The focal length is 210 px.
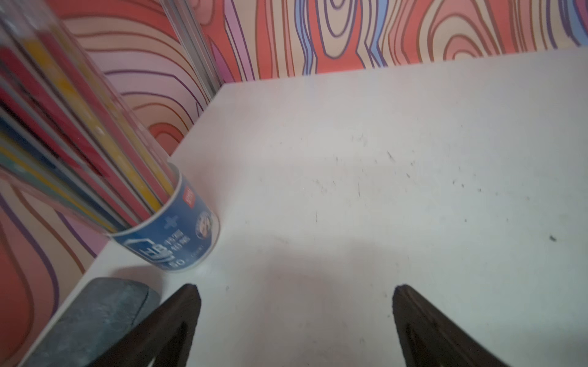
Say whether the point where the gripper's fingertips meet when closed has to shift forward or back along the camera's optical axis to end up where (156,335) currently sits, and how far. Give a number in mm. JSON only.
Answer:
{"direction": "back", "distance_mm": 26}

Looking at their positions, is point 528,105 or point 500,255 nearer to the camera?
point 500,255

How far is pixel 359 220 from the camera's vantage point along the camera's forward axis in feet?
0.63

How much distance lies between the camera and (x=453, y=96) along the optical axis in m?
0.28

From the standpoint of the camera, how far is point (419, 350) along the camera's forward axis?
0.08 meters

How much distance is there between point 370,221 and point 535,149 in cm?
18.2

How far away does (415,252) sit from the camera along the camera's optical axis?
0.17 meters

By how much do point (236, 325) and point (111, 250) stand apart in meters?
0.17

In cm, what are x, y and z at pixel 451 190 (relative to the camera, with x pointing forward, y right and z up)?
(19.3, 14.7, -0.9)

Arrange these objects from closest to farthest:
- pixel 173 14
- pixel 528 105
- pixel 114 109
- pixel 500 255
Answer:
pixel 114 109, pixel 500 255, pixel 528 105, pixel 173 14

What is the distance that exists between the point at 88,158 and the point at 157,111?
0.882 feet

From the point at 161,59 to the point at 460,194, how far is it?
45.8cm

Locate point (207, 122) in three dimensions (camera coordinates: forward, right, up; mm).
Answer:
(358, -153, 95)

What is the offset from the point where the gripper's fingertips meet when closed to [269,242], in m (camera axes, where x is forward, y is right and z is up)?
(0.099, -0.024, -0.005)

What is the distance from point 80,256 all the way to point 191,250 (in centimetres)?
17.2

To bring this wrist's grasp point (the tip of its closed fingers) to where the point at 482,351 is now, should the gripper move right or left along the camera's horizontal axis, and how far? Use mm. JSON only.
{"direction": "right", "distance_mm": 55}

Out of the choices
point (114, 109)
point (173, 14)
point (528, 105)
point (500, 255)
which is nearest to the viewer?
point (114, 109)

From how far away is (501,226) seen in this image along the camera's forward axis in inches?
6.51

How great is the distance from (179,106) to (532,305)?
19.13 inches

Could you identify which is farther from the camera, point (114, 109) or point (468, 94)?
point (468, 94)

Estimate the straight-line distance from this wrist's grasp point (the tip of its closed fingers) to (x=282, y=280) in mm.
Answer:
81

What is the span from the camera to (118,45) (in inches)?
11.20

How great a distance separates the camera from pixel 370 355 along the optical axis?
132 mm

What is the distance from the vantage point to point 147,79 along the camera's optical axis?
32.2cm

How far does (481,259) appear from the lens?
0.505 feet

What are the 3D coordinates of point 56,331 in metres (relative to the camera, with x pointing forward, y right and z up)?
(0.151, -0.176, -0.105)

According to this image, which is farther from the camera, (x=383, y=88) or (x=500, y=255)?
(x=383, y=88)
